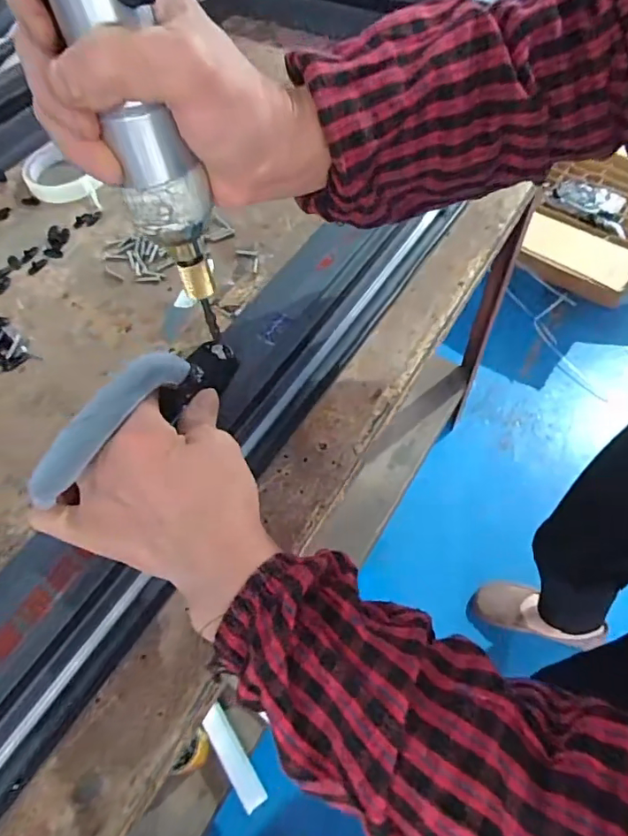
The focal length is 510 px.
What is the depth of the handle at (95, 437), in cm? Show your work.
Edges: (29, 499), (177, 355)
True size ~ 11.5 cm
Size in pixels = sqrt((177 - 29)**2 + (499 - 355)**2) = 206 px
Distance from the camera = focal length * true size / size in pixels = 510 * 11.5 / 206 = 28.5 cm
